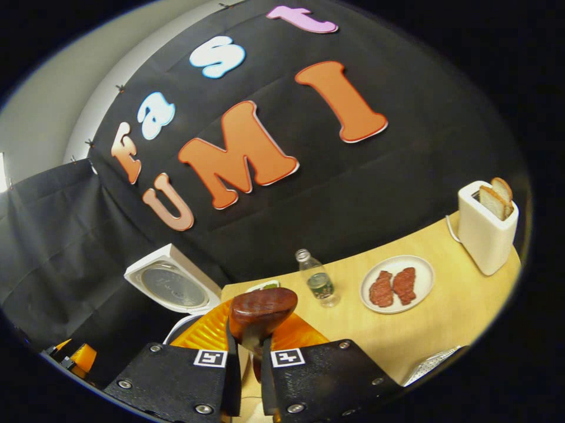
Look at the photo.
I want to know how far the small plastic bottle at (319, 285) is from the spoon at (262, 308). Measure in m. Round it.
0.39m

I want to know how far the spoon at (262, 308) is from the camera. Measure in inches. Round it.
3in

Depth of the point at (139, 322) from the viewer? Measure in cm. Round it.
69cm

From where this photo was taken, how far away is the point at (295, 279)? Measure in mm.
681mm

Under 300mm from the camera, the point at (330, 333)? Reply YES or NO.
NO

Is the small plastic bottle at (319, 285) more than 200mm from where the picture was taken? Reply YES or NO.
YES

